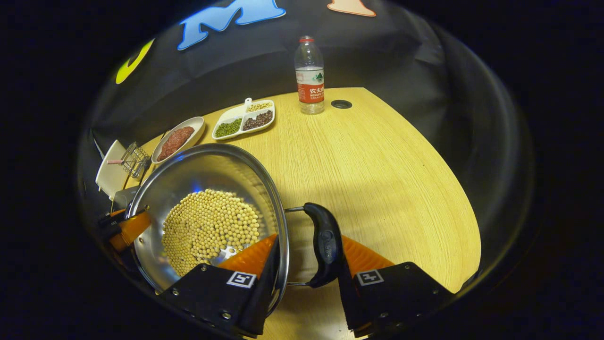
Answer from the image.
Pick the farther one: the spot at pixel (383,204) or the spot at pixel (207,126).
the spot at pixel (207,126)
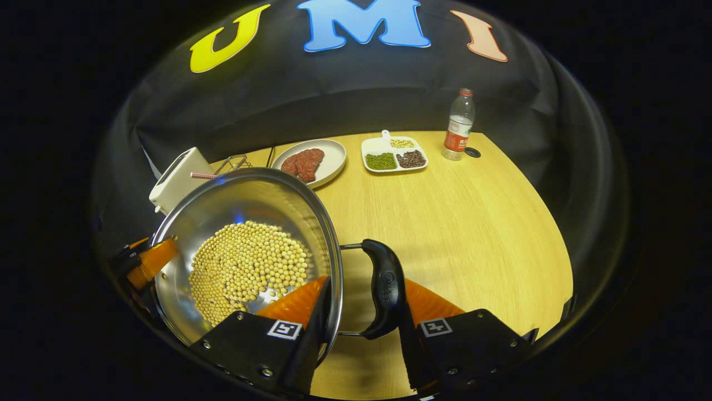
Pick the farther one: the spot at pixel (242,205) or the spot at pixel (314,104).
the spot at pixel (314,104)
